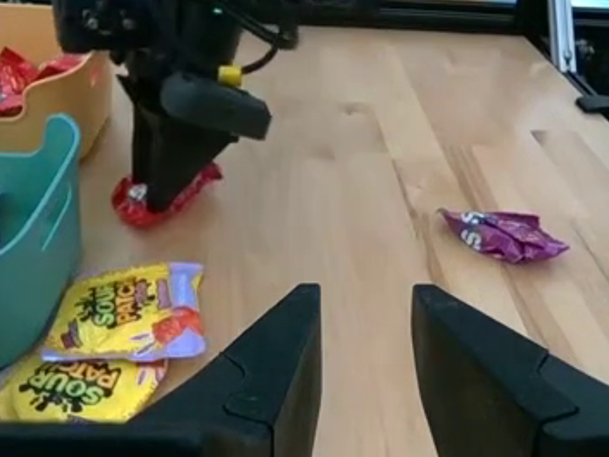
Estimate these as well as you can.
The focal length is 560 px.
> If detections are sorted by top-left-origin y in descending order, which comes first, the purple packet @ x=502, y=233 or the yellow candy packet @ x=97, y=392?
The yellow candy packet
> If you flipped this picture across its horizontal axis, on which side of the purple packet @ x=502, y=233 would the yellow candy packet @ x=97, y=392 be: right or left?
Left
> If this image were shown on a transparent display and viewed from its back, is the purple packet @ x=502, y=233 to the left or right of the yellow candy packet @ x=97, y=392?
Left
